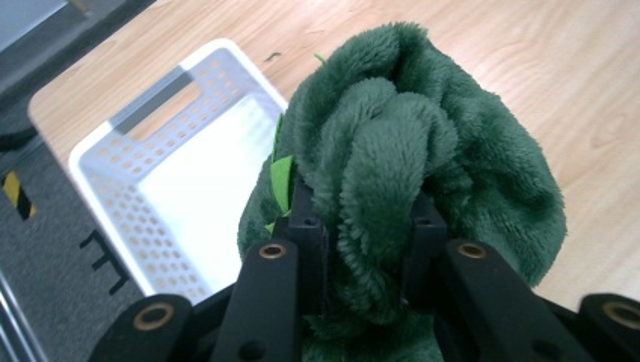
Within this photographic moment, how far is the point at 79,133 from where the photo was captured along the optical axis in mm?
370

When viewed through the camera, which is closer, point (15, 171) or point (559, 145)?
point (559, 145)

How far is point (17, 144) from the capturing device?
1060mm

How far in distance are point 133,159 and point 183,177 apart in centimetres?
4.8

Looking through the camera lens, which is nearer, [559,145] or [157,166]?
[559,145]

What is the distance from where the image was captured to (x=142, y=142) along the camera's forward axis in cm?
30.8

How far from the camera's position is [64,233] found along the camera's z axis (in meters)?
0.999

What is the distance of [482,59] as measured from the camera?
1.106 feet

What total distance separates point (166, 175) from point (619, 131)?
442mm

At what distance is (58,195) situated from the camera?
1.033 metres

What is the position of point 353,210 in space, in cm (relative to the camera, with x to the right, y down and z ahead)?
(0.8, 0.7, 7.6)

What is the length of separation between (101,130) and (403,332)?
0.297m

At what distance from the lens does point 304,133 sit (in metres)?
0.086

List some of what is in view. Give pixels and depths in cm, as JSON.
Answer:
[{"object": "basket", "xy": [153, 187], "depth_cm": 33.9}, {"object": "bright green tag", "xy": [283, 181], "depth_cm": 9.7}, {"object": "cloth", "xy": [408, 168], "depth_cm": 7.2}]

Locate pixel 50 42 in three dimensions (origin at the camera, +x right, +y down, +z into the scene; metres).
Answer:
(-0.967, -0.496, 1.165)

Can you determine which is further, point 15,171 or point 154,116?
point 15,171

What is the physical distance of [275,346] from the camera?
48mm

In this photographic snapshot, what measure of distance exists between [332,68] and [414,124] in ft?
0.083
